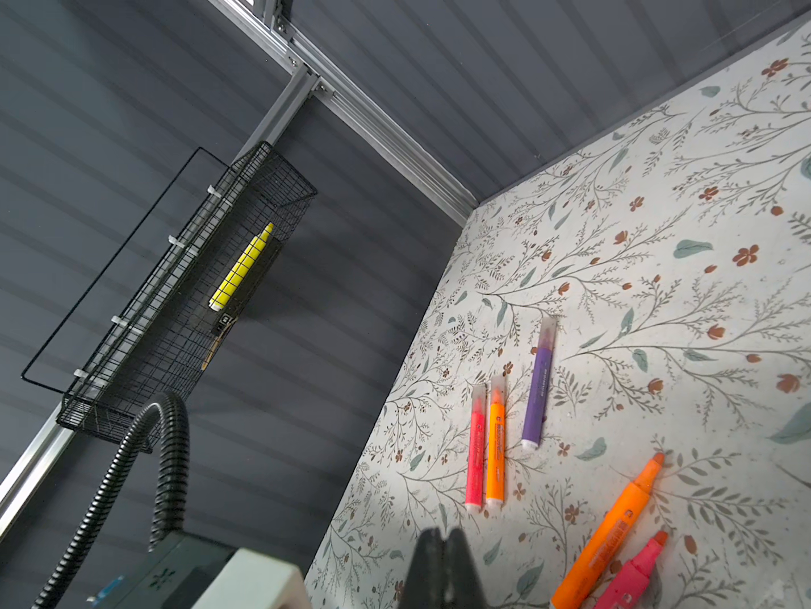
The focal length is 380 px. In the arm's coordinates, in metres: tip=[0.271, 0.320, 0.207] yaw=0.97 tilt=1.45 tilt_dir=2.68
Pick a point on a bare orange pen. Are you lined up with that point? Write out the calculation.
Bare orange pen: at (610, 538)
Spot straight below the gripper: below the picture
Gap right in the picture ≈ -0.044 m
Gap up in the picture ≈ 0.079 m
Picture right, in the arm's axes = (cos(yaw), sin(yaw)) = (cos(0.97), sin(0.97)) = (0.565, 0.825)
Picture up, in the arm's axes = (-sin(yaw), cos(yaw)) = (-0.825, 0.565)
Move = gap right × picture right + gap up × picture up = -0.044 × (0.565, 0.825) + 0.079 × (-0.825, 0.565) = (-0.090, 0.008) m
Target = tip + move = (0.271, 0.320) + (-0.090, 0.008) = (0.181, 0.328) m
Length of the move = √((-0.090)² + 0.008²) = 0.090 m
Lined up (within 0.02 m)? 0.090 ≥ 0.02, so no
